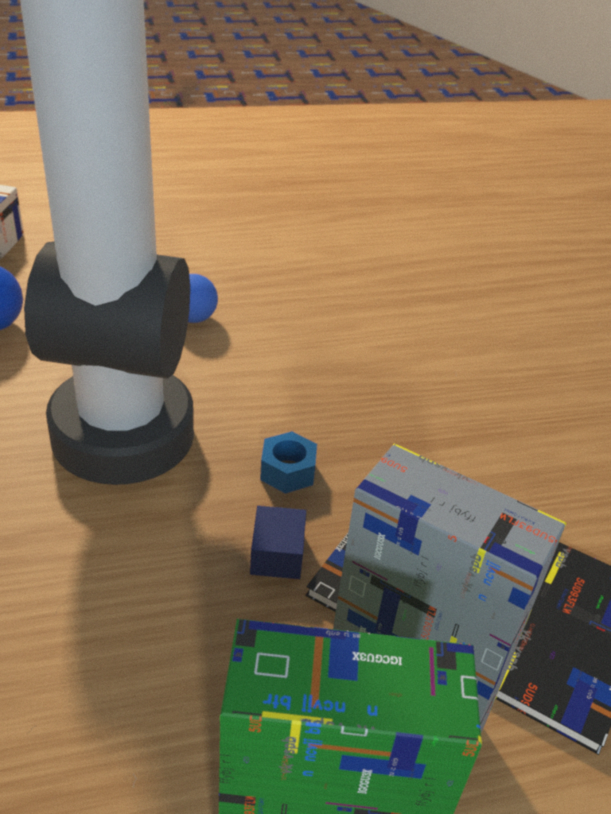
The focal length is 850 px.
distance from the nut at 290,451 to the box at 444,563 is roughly 26.8 cm
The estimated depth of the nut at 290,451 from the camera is 62.0 cm.
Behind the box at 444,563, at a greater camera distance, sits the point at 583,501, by 25.2 cm.
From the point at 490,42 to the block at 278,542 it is 391.5 cm.
